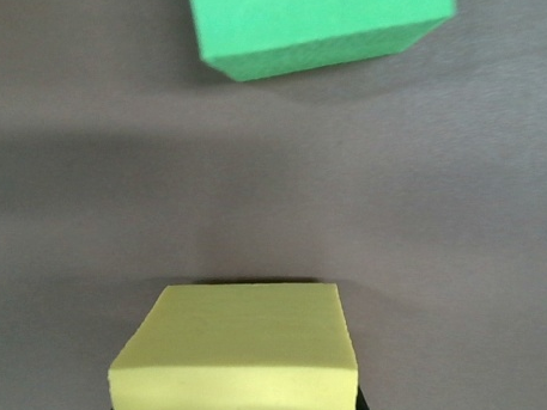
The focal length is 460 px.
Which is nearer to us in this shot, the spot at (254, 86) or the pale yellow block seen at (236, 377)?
pale yellow block seen at (236, 377)

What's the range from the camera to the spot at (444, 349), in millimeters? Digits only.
181

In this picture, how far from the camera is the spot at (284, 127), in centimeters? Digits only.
17.0

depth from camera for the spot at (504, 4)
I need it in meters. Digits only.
0.159

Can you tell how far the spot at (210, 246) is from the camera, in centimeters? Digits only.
18.0

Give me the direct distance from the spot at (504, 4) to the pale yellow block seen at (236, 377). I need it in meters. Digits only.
0.150

